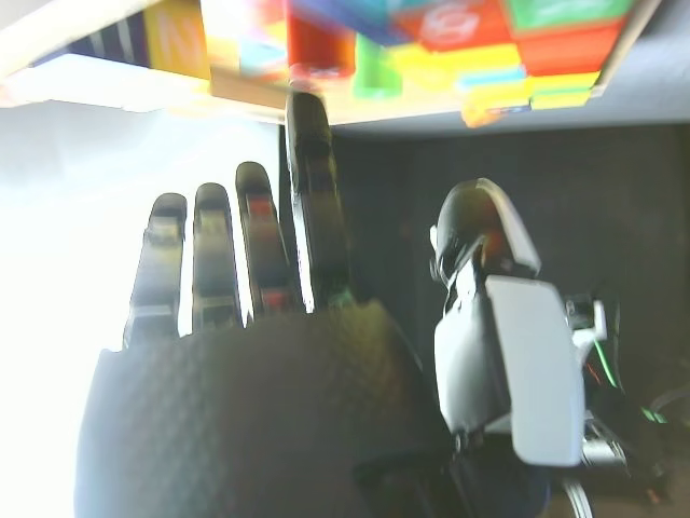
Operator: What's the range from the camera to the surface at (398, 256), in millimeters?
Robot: Around 815 millimeters.
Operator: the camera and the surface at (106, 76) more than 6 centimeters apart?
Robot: Yes.
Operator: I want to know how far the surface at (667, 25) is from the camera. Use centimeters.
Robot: Around 18.5 centimeters.
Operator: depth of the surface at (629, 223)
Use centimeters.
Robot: Around 63.7 centimeters.
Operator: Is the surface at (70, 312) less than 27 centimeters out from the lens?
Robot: No.
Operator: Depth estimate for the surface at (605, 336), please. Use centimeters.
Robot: Around 39.6 centimeters.
